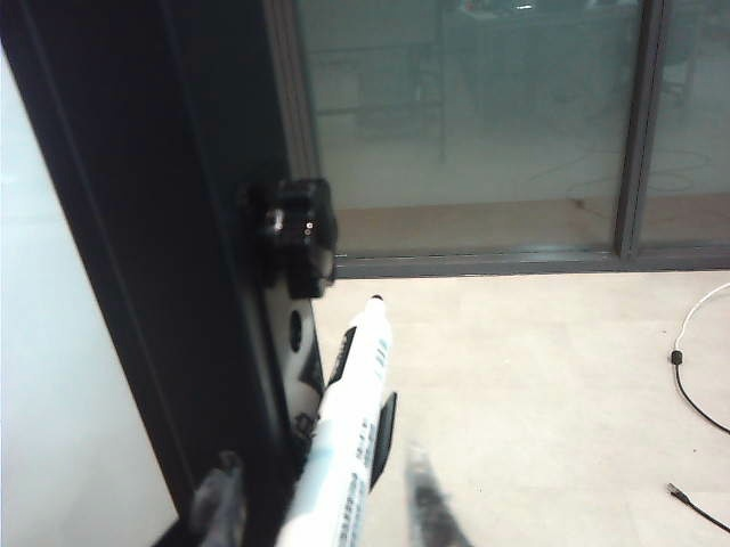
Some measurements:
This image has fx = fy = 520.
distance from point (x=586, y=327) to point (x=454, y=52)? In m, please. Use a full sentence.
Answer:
The direct distance between point (x=586, y=327) and point (x=454, y=52) works out to 0.9 metres.
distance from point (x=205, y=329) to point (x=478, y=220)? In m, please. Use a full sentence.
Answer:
The direct distance between point (x=205, y=329) and point (x=478, y=220) works out to 1.8 metres.
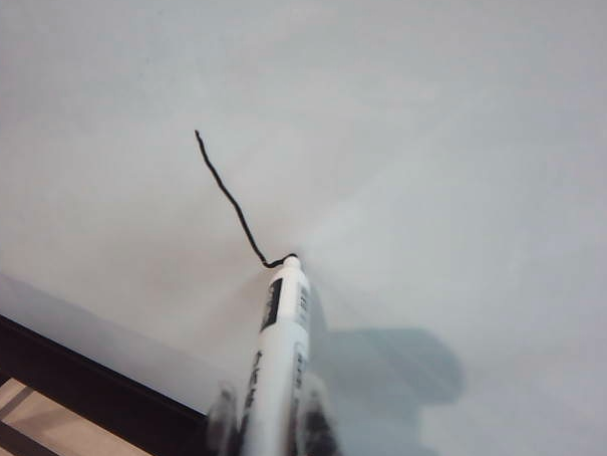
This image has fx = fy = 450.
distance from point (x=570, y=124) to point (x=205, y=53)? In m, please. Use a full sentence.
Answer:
The direct distance between point (x=570, y=124) and point (x=205, y=53) works out to 0.1 metres.
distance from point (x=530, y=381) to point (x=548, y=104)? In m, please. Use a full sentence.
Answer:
The direct distance between point (x=530, y=381) and point (x=548, y=104) works out to 0.1 metres.
